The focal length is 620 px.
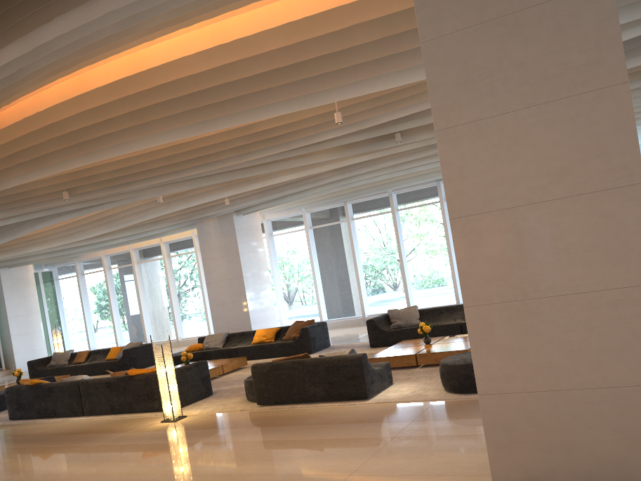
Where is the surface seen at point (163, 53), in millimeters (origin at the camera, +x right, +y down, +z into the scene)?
(-1528, -1820, 6226)

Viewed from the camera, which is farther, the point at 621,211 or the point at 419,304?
the point at 419,304

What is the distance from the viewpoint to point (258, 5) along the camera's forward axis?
18.1 feet

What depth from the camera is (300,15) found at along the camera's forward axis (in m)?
5.67

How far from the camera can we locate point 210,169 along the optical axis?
978 centimetres

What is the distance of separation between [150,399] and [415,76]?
19.5ft

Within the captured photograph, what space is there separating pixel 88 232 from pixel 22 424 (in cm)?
651

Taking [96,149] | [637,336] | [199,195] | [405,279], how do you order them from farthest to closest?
[405,279] > [199,195] > [96,149] > [637,336]

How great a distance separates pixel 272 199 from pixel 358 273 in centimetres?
365

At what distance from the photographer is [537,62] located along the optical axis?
405 centimetres

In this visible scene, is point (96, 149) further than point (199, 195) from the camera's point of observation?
No

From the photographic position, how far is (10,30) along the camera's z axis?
4484mm

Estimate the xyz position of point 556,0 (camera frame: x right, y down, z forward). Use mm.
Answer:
(1497, -1520, 3988)

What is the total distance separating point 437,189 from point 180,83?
34.9 feet

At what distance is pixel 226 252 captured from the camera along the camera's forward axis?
16.6m

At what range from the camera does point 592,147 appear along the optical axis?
390 cm

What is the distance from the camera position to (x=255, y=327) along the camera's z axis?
54.0 ft

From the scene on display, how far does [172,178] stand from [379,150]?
11.7 ft

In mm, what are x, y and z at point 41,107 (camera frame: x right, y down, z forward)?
(-3075, -1455, 7055)

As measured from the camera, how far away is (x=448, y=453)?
199 inches

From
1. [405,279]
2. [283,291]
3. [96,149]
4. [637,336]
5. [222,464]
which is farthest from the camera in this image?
[283,291]

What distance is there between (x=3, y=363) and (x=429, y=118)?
17.8 meters

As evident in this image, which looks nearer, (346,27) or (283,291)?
(346,27)
